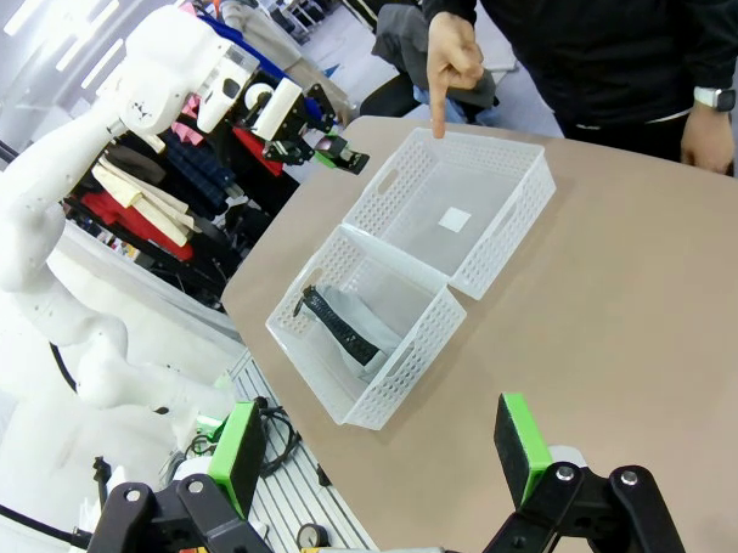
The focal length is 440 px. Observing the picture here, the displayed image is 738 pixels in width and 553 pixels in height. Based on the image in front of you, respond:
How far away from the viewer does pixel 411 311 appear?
627mm

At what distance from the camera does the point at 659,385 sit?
0.352 metres

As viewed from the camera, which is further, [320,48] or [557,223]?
[320,48]

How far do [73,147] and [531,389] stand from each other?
2.330 ft

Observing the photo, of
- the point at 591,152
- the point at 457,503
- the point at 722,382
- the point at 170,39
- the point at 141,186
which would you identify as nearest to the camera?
the point at 722,382

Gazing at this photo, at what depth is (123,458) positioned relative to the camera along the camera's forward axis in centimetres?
183.1

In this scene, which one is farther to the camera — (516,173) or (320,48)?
(320,48)

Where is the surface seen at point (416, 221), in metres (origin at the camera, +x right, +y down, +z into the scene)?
(0.078, -0.091, 0.724)

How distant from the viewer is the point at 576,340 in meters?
0.438

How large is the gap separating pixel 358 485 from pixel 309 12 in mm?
5614

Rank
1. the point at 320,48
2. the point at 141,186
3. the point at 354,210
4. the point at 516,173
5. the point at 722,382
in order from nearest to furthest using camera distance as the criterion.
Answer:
the point at 722,382, the point at 516,173, the point at 354,210, the point at 141,186, the point at 320,48

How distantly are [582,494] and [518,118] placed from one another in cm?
236.9

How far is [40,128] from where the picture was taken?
10.743 ft

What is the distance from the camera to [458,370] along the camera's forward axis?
522 mm

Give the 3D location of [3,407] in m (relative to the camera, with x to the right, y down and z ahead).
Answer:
(-1.585, 0.559, 1.371)

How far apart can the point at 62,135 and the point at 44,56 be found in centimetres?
408.7

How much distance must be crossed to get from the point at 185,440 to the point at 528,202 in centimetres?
91.1

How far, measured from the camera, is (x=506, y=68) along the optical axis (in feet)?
7.994

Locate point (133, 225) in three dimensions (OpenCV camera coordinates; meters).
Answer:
(-1.185, -0.260, 1.994)

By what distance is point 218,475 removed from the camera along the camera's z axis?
98 mm

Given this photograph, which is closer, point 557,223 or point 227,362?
point 557,223

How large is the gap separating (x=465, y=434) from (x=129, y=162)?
1945mm

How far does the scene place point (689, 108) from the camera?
50.0cm
